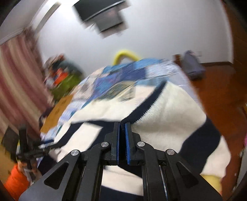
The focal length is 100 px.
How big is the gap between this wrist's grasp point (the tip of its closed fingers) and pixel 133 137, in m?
0.043

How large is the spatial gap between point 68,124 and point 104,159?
40.7 cm

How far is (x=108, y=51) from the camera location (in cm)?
135.5

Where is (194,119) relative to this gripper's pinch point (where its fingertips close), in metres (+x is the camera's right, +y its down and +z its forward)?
(0.137, -0.005, 0.007)

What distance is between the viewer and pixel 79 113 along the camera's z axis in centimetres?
39.7

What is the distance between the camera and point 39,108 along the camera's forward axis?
4.391ft

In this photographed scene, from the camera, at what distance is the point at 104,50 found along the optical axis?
4.454ft

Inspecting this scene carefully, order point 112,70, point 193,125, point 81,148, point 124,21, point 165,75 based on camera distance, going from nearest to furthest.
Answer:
point 193,125 < point 81,148 < point 165,75 < point 112,70 < point 124,21

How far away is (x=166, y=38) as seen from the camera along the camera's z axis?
1.021 m

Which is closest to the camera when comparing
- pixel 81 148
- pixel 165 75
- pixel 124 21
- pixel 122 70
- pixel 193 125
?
pixel 193 125

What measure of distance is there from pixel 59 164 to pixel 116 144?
0.051 m

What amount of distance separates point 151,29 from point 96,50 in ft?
2.986

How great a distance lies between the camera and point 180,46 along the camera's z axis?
102.8 cm

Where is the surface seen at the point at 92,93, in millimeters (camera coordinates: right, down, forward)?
(-201, -62, 671)

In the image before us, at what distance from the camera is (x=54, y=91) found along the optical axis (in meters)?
1.579

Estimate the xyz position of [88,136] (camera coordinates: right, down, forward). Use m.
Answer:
(-0.101, 0.108, 0.279)

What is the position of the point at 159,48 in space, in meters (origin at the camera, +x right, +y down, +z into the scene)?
(0.575, -0.796, 1.164)

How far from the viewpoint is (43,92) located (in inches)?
58.74

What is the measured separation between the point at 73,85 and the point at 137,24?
4.903 ft

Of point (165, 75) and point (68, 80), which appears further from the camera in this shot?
point (68, 80)

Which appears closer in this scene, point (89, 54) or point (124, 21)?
point (124, 21)

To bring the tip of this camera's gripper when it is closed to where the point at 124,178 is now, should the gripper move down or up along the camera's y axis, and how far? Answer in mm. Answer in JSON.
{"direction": "down", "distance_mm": 125}

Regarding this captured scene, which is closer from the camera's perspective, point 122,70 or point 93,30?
point 122,70

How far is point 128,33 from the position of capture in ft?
3.609

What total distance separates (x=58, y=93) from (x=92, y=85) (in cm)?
131.4

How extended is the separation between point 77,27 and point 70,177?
179.5 centimetres

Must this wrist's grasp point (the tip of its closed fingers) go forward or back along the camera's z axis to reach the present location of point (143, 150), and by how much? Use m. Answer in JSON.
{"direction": "back", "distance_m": 0.064}
